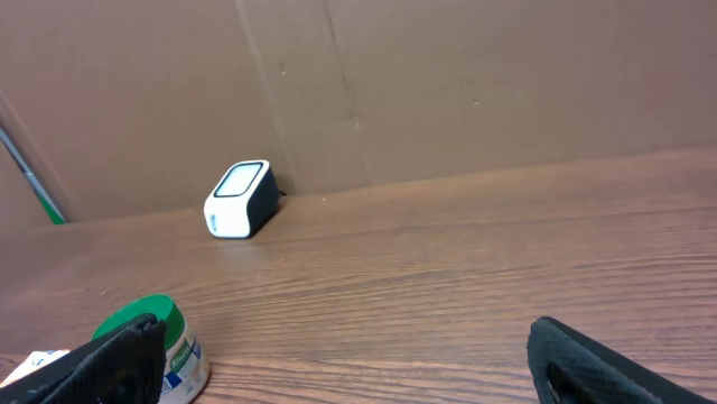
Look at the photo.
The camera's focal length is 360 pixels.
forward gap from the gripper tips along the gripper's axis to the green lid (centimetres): 17
